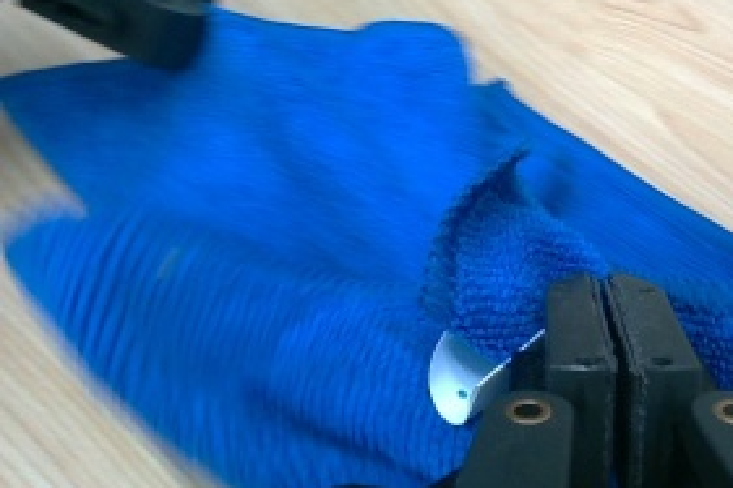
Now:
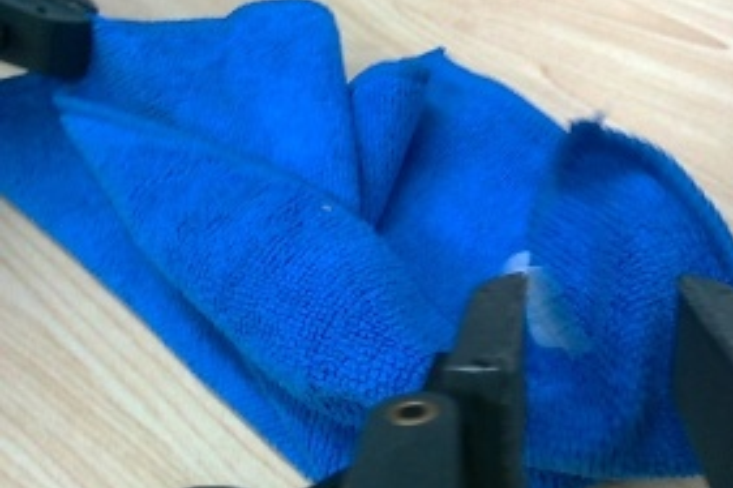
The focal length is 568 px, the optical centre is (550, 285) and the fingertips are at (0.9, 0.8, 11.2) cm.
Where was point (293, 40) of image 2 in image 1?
[427, 73]
